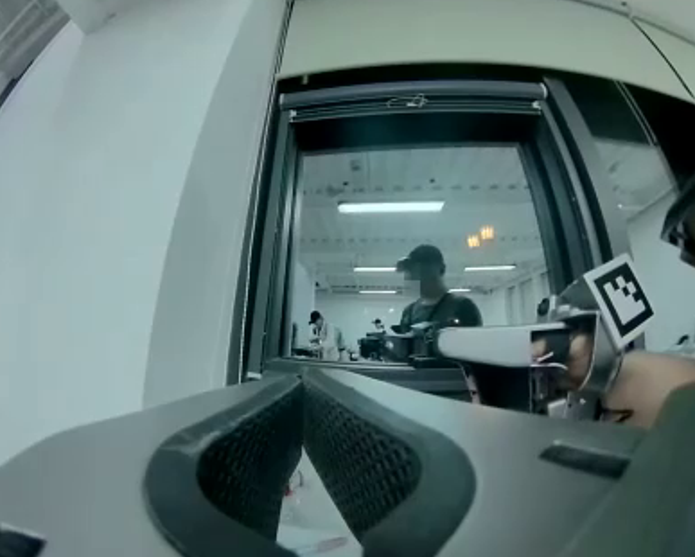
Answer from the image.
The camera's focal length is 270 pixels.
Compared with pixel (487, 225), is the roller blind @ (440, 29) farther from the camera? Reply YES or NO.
NO.
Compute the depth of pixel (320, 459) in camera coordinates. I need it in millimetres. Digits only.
98
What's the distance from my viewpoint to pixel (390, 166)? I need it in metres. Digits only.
2.641
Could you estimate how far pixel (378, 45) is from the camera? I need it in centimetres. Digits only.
66.2
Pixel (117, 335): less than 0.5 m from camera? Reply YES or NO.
YES.
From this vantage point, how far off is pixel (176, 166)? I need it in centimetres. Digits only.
37.5
